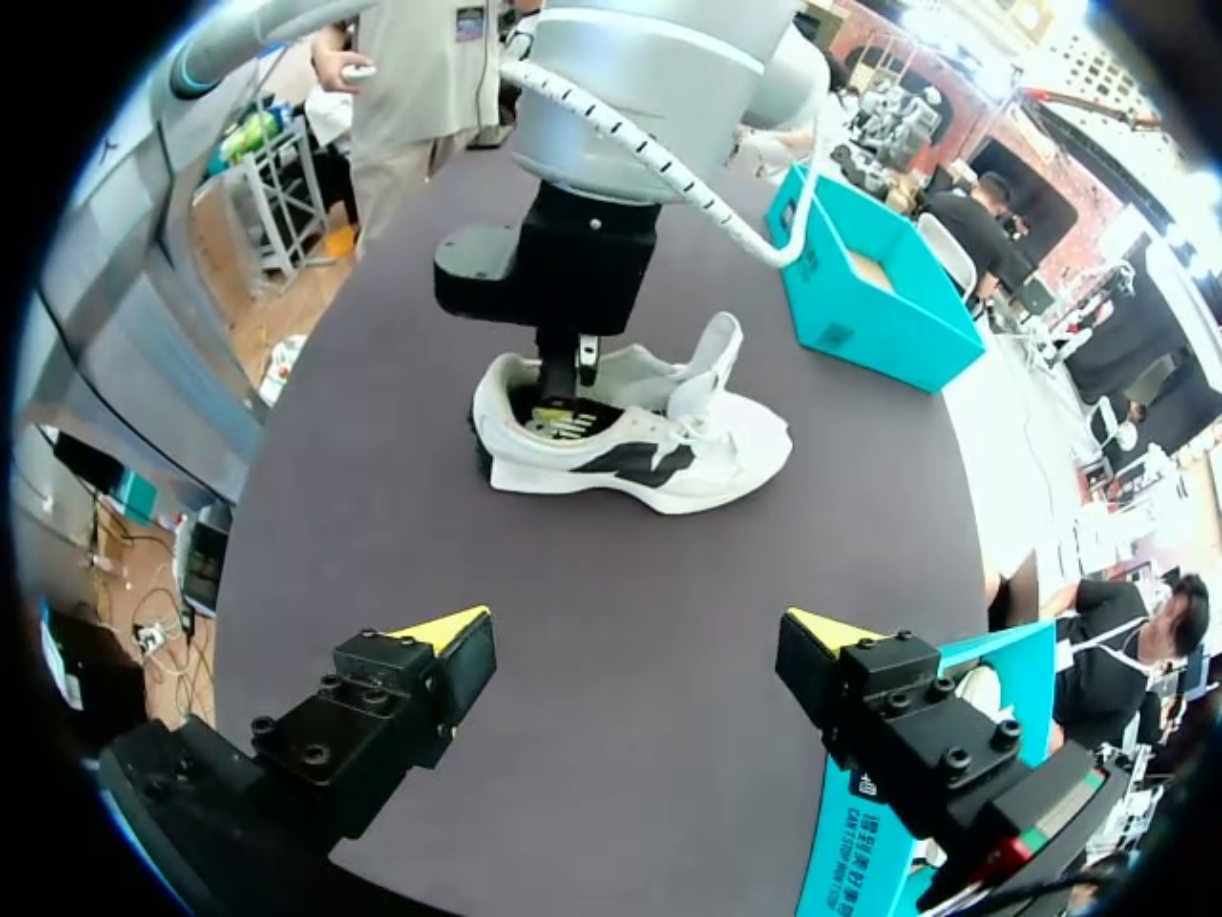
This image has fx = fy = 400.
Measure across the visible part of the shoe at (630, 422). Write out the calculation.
Actual size ≈ 13.1 cm
Edge pixels: (617, 353), (645, 503)
Apparent size = √((645 - 617)² + (503 - 353)²) = 153 px
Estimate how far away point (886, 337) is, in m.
0.458
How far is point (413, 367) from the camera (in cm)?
37.4
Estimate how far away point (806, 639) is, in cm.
9.4
